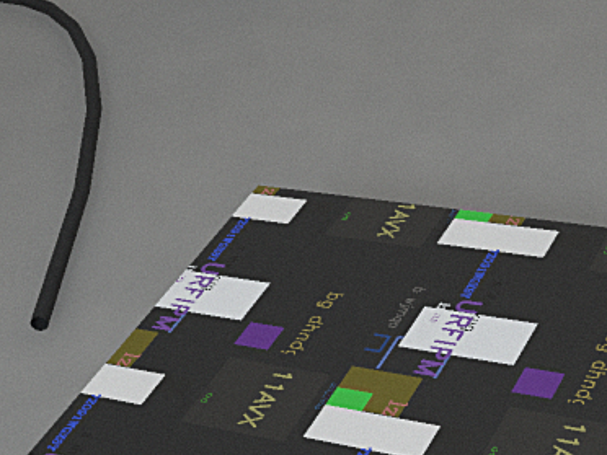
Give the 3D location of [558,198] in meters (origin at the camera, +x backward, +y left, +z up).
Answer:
(-0.605, -0.094, 0.011)

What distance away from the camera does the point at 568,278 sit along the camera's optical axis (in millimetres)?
464

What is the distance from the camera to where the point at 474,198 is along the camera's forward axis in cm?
61.7

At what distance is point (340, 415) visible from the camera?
438 millimetres

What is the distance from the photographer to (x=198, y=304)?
19.40 inches

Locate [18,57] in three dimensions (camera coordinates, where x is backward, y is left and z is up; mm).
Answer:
(-796, 136, 81)

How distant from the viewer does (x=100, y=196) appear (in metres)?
0.676

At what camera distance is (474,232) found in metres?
0.492

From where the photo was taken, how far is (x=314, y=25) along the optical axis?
29.90 inches

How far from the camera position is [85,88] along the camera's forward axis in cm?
74.3

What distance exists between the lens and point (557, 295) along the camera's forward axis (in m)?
0.459
